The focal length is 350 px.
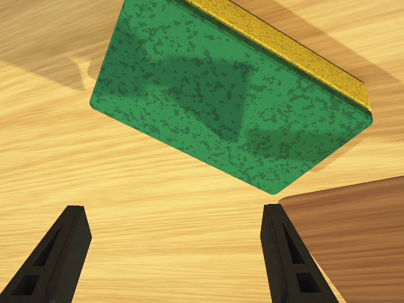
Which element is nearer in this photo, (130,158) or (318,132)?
(318,132)

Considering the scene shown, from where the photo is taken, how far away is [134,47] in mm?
146

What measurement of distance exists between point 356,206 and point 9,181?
27.5 cm

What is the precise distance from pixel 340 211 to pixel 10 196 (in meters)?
0.281

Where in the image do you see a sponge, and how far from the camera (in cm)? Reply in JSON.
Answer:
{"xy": [227, 90], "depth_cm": 15.3}

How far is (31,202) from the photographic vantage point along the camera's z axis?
321mm

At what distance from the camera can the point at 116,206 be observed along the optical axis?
29.7 cm

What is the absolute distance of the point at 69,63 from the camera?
192 mm

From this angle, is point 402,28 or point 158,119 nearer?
point 402,28

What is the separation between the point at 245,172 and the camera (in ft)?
0.628

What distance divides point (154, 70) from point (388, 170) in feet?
0.482

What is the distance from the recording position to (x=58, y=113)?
0.735 ft

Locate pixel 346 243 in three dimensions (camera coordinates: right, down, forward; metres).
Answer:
(0.111, 0.071, 0.271)

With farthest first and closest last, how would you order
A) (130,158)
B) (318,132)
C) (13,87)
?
(130,158), (13,87), (318,132)

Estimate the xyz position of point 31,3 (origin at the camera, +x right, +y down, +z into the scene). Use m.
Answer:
(-0.082, -0.071, 0.169)

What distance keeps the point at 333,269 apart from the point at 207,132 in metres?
0.206

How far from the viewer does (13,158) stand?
0.273 m

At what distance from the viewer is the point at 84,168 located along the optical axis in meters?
0.264
